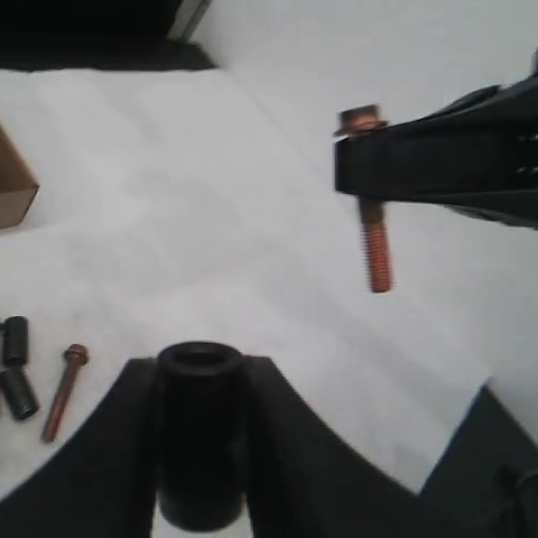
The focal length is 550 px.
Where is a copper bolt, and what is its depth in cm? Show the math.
Pixel: (76, 353)
Edges: (54, 439), (78, 344)
Apparent span = sqrt((78 - 54)^2 + (439 - 344)^2) = 98 px
Actual span ≈ 7.4 cm
Distance = focal length * actual span / apparent span = 550 * 7.4 / 98 = 41.5 cm
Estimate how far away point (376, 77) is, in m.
0.746
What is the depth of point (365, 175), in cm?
26.1
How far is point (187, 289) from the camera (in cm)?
56.1
